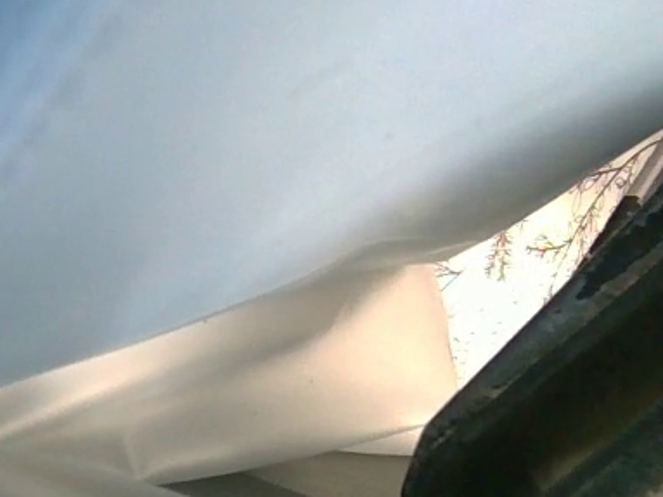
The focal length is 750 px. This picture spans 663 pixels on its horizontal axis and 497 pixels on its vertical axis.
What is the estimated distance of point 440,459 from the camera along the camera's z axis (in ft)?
0.28

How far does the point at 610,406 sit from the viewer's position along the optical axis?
87 mm

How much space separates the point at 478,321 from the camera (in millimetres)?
229

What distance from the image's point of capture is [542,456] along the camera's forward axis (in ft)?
0.29

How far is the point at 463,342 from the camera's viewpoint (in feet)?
0.73

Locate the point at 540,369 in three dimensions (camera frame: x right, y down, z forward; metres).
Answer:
(0.022, 0.013, 0.085)

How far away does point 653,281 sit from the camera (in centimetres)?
8.5

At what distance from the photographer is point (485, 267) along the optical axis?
231 mm

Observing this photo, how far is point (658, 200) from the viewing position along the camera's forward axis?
0.305ft

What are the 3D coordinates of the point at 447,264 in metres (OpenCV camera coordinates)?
(0.031, 0.005, 0.216)

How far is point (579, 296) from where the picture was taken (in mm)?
88
